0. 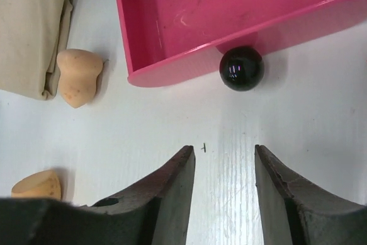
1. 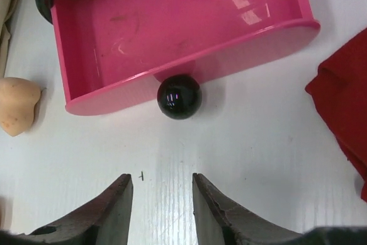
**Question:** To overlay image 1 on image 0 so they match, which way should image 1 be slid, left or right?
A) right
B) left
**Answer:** A

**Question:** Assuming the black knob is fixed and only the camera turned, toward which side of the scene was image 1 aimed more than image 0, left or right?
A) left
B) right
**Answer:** B

